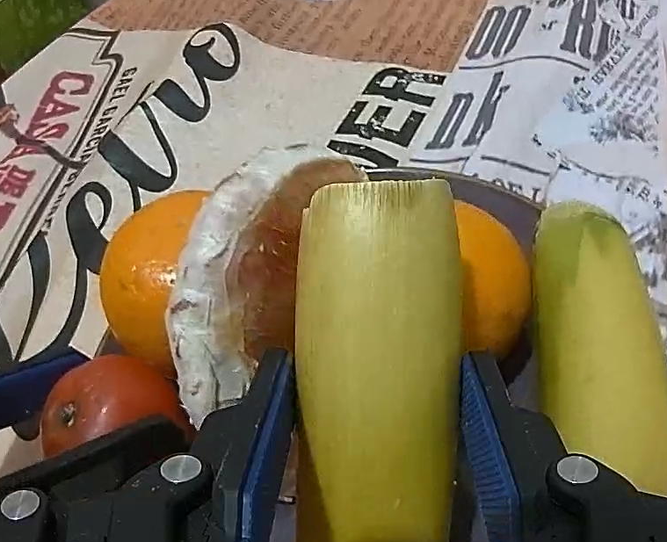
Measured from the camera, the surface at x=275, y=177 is 139 mm away.
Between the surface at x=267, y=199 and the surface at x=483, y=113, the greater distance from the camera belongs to the surface at x=483, y=113.
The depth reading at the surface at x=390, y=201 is 112 mm.
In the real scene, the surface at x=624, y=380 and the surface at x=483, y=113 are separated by 168 mm, point to point.
